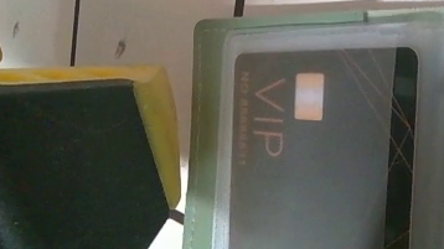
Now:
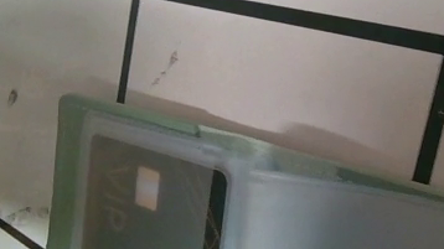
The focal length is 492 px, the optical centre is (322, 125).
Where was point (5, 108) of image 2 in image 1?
[113, 61]
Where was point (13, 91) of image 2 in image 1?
[120, 42]
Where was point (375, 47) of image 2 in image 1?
out of view
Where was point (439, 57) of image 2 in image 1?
out of view
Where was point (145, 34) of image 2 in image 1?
out of view
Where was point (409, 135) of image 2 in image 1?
out of view
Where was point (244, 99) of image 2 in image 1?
out of view
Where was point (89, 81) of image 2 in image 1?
[202, 12]
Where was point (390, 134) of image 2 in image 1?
out of view
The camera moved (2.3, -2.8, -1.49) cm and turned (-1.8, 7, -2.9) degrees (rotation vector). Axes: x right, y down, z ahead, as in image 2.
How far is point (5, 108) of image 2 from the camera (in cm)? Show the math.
Match in image 1: (113, 61)
Lens distortion: small
With the camera's turn undone = (113, 61) rotated by (1.8, -7, 2.9) degrees = (41, 28)
Shift in y = 28 - 108 = -80 px
Pixels from centre = 28 - 125 = -97 px
Depth = (focal length * move down - pixels from centre * move ahead) / shift = (492 * (-2.8) - (-97) * (-1.49)) / (-80) = (-1377.6 - 144.53) / (-80) = -1522.13 / (-80) = 19.0 cm
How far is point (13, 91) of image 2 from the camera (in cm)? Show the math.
Match in image 1: (120, 42)
Lens distortion: small
With the camera's turn undone = (120, 42) rotated by (1.8, -7, 2.9) degrees = (49, 8)
Shift in y = 8 - 91 = -83 px
Pixels from centre = 8 - 125 = -117 px
Depth = (focal length * move down - pixels from centre * move ahead) / shift = (492 * (-2.8) - (-117) * (-1.49)) / (-83) = (-1377.6 - 174.33) / (-83) = -1551.93 / (-83) = 18.7 cm
